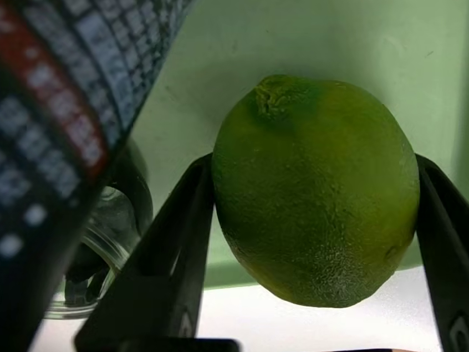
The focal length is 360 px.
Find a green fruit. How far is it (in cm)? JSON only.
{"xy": [315, 167], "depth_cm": 8.9}
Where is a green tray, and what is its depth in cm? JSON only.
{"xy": [406, 37], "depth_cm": 11.4}
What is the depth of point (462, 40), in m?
0.114
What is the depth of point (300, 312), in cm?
24.9
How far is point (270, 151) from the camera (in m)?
0.093
